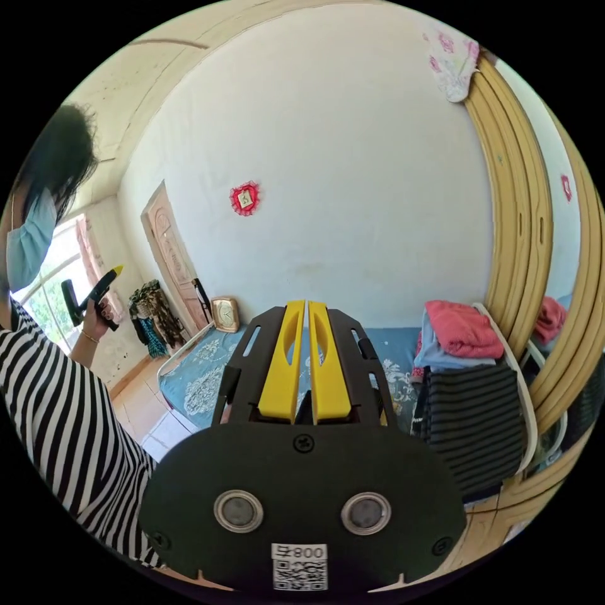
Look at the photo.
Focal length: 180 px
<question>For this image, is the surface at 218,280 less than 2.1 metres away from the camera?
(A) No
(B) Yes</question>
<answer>B</answer>
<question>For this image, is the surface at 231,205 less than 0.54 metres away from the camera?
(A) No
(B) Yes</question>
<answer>A</answer>
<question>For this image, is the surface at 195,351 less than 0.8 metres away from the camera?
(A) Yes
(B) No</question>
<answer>B</answer>
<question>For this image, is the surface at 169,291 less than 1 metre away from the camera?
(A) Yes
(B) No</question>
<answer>B</answer>
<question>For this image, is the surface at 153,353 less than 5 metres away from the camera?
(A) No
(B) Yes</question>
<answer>B</answer>
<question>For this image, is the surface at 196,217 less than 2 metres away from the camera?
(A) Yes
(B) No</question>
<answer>A</answer>
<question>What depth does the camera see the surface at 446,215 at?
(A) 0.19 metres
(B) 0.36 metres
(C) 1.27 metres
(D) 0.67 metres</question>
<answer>D</answer>
